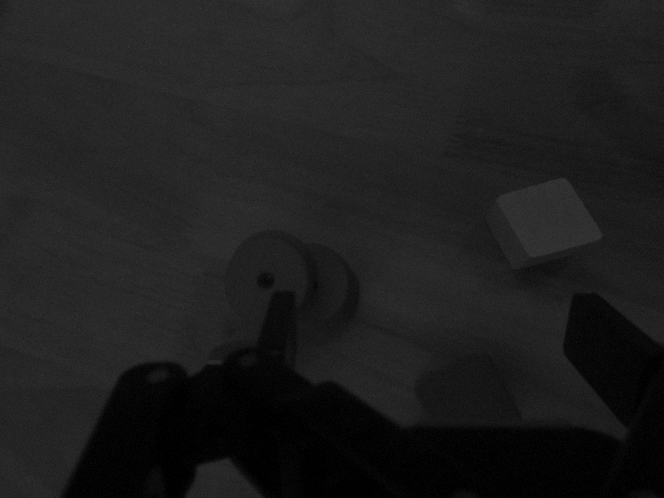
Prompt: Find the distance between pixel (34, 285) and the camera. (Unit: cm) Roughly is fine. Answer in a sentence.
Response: From the lens, pixel (34, 285) is about 27 cm away.

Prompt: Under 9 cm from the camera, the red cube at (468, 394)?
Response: No.

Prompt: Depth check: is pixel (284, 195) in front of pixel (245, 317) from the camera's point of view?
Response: No.

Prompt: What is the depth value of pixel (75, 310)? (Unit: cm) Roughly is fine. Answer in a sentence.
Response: The distance from the camera to pixel (75, 310) is 26 cm.

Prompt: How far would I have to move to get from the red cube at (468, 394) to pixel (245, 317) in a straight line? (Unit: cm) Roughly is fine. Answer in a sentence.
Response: distance from the red cube at (468, 394) to pixel (245, 317) is roughly 9 cm

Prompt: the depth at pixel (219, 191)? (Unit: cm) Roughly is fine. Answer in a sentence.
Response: Relative to the camera, pixel (219, 191) sits at a depth of 26 cm.

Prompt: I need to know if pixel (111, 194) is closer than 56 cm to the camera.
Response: Yes.

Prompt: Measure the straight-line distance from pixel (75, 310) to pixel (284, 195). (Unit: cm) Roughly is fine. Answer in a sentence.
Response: The distance separating pixel (75, 310) and pixel (284, 195) is roughly 12 cm.

